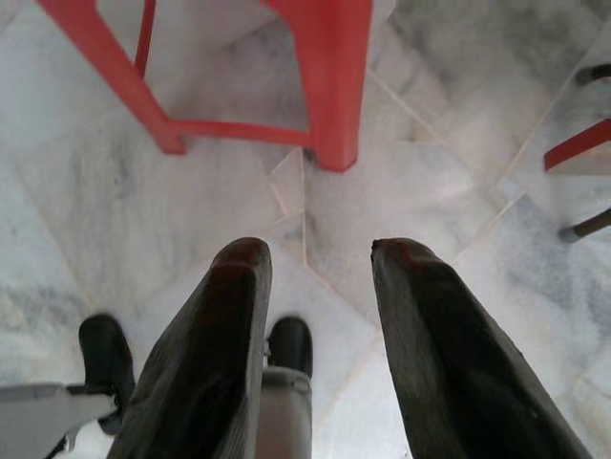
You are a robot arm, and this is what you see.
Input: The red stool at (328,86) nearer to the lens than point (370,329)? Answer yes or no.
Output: yes
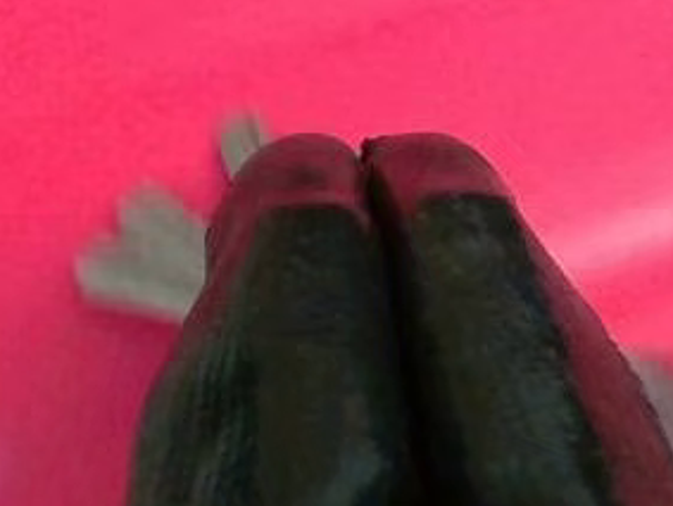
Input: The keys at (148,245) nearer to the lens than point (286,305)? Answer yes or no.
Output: no
